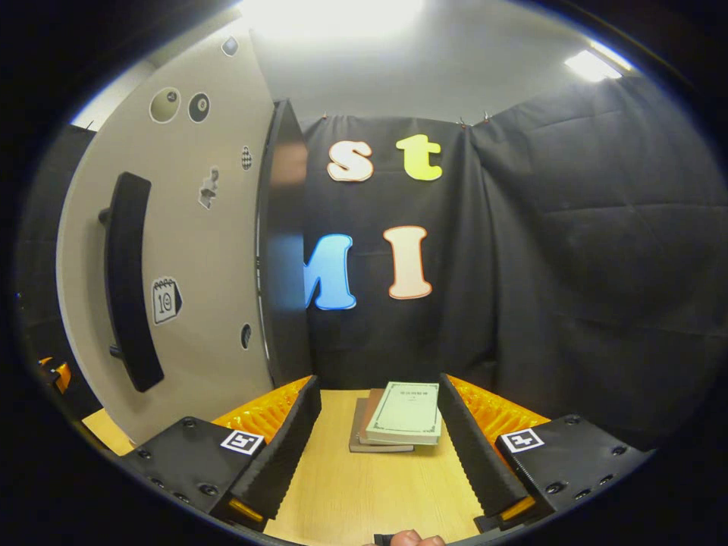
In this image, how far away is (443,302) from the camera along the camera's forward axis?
0.825m

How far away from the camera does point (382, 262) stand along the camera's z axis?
82.5 centimetres

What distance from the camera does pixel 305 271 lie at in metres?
0.799

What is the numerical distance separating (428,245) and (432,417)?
2.070 ft

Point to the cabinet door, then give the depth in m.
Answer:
(195, 250), 0.206 m

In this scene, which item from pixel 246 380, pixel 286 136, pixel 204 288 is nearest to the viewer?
pixel 204 288

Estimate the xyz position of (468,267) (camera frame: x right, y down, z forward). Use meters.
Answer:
(0.372, -0.025, 0.806)

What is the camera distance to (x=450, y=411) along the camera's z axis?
10.7 centimetres

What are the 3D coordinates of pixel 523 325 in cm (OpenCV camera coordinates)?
(54.0, 20.1, 67.3)

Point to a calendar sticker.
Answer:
(166, 300)

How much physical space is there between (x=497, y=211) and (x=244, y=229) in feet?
2.652

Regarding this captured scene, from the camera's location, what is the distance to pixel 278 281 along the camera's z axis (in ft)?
1.459

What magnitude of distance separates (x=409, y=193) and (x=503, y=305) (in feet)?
1.870

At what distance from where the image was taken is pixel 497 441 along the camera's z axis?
0.193 ft

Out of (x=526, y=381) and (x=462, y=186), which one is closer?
(x=526, y=381)

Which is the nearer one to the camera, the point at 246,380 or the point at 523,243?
the point at 246,380

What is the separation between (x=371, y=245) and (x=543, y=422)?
2.584 feet

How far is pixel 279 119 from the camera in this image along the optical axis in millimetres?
366

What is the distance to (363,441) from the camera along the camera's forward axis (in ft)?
1.478
